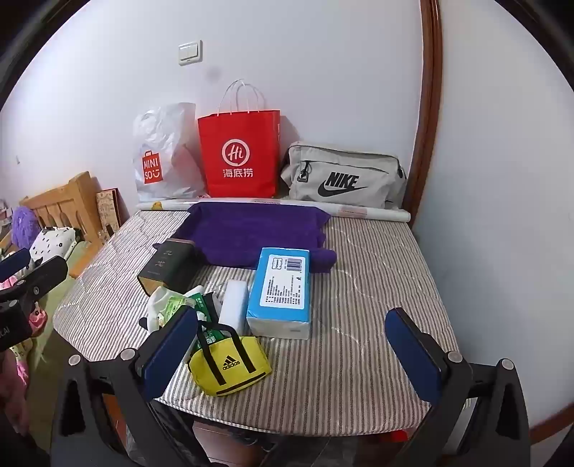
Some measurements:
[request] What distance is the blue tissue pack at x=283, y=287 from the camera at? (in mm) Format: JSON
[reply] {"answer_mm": 334}
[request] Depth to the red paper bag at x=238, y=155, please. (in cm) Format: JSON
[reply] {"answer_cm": 59.9}
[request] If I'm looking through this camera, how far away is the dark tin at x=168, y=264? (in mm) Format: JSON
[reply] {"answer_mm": 359}
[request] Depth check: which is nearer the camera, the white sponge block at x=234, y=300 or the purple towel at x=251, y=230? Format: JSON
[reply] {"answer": "white sponge block"}
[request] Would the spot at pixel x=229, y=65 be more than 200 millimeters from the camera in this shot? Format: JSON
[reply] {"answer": true}
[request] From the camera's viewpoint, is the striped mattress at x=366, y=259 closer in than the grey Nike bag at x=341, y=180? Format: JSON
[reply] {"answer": true}
